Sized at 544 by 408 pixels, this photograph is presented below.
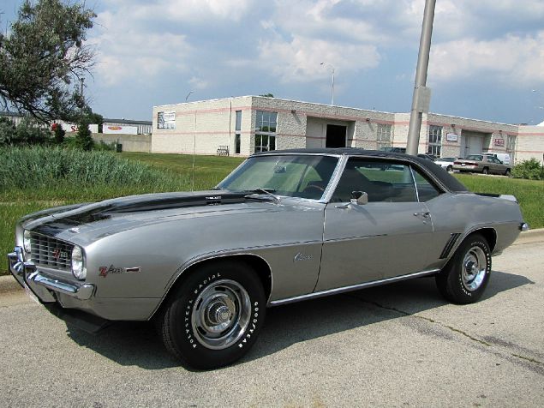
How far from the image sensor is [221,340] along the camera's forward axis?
374cm

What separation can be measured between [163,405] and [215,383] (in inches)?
16.9

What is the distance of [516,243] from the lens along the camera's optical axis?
9738mm

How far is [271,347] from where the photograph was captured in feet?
13.7

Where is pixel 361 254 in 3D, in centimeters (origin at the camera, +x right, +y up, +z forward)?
(77, -43, 445)

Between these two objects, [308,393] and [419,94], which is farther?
[419,94]

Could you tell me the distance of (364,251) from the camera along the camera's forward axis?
176 inches

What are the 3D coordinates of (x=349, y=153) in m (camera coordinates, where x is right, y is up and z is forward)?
(0.71, 0.47, 4.81)

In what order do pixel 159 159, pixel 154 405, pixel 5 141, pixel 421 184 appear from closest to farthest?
pixel 154 405, pixel 421 184, pixel 5 141, pixel 159 159

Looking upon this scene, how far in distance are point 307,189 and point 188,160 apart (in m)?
27.5

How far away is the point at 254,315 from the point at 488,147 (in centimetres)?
6910

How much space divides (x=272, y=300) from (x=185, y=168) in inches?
712

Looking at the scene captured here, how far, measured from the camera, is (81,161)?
12238 millimetres

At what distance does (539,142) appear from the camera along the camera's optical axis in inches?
2600

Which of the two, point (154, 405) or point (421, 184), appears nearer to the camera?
point (154, 405)

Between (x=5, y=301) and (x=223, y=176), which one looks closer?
(x=5, y=301)

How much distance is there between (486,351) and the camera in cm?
427

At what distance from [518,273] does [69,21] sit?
14.8 metres

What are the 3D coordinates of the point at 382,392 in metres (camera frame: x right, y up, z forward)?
(0.74, -1.26, 3.48)

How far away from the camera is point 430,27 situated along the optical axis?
10.6 metres

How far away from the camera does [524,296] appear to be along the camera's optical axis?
19.9ft

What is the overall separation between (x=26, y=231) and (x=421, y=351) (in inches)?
126

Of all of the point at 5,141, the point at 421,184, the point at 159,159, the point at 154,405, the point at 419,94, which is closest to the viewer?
the point at 154,405
